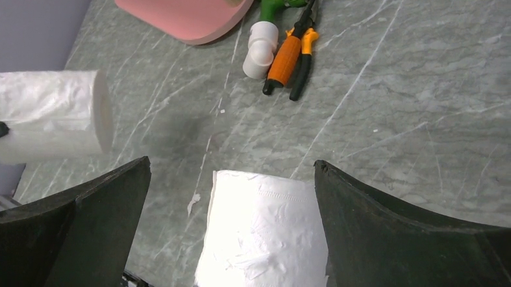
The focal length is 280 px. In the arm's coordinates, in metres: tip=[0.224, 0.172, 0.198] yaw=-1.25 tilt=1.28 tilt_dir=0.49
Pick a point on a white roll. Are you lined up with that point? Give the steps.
White roll: at (50, 105)
Where the gripper would land if lowered vertically: (292, 188)
Gap right in the picture ≈ -0.215 m
Gap up in the picture ≈ 0.088 m
Picture right, in the arm's axes = (cos(yaw), sin(yaw)) = (cos(-1.25), sin(-1.25)) = (0.315, -0.949)
Picture up, in the arm's axes = (-sin(yaw), cos(yaw)) = (0.949, 0.315)
Move = gap right · picture right + gap up · picture up = -0.215 · (0.315, -0.949) + 0.088 · (0.949, 0.315) = (0.016, 0.232) m
New position = tip + move = (0.224, 0.172) + (0.016, 0.232) = (0.240, 0.404) m
Distance to move = √(0.016² + 0.232²) = 0.233 m
Lined up (within 0.02 m)? 0.233 ≥ 0.02, so no
